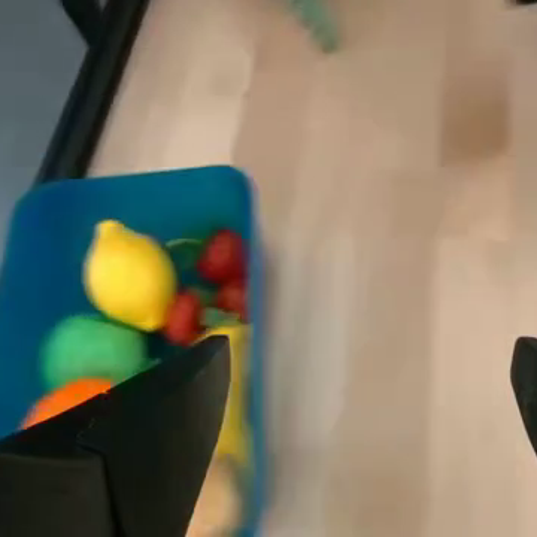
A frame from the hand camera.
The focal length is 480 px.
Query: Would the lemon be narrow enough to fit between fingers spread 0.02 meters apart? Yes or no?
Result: No.
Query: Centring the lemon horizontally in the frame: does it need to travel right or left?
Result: Right.
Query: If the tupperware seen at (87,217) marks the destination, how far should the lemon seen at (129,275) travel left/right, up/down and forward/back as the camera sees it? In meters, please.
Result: Left 0.033 meters / up 0.032 meters / forward 0.022 meters.
